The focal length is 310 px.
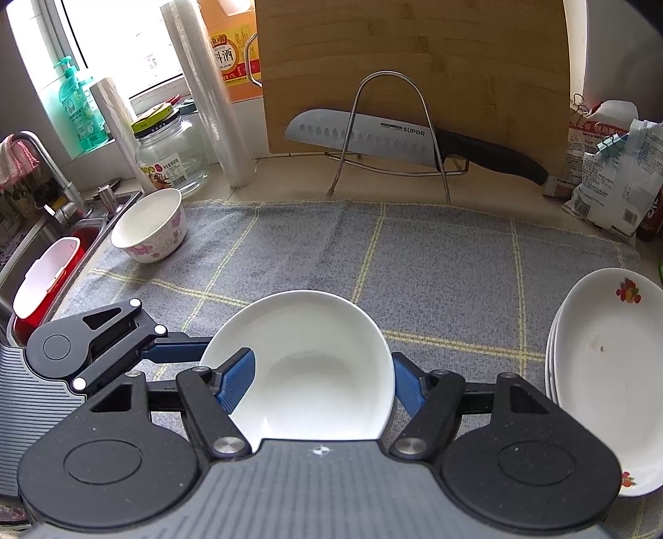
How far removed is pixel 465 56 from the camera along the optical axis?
0.722 ft

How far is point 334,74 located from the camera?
27.7 cm

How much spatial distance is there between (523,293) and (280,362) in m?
0.21

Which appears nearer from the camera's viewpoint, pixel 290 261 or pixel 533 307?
pixel 533 307

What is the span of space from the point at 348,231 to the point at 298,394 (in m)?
0.20

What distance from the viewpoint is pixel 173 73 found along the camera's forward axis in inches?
19.85

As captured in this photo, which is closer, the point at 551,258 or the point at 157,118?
the point at 551,258

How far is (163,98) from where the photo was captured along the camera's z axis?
0.53 meters

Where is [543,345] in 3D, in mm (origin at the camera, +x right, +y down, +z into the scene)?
(177, 50, 197)

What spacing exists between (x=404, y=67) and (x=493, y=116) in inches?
4.07

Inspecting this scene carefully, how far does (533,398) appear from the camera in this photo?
0.220 feet

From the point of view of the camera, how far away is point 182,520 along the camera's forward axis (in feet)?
0.11

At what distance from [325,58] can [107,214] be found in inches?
19.68

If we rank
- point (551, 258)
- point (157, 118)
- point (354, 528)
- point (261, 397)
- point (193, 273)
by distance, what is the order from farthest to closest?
point (157, 118)
point (193, 273)
point (551, 258)
point (261, 397)
point (354, 528)

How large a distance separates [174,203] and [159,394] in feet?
1.15

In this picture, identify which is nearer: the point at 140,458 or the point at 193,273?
the point at 140,458

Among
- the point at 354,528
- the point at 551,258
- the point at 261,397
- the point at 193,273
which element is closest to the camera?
the point at 354,528

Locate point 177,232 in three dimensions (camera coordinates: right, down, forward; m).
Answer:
(-0.173, -0.061, 0.341)

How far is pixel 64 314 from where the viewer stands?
0.33m

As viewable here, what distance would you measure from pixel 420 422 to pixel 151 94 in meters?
0.77

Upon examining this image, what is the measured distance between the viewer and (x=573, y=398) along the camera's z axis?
0.15 m

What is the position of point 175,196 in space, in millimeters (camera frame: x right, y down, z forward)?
(-190, -113, 361)

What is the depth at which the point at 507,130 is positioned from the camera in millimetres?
246
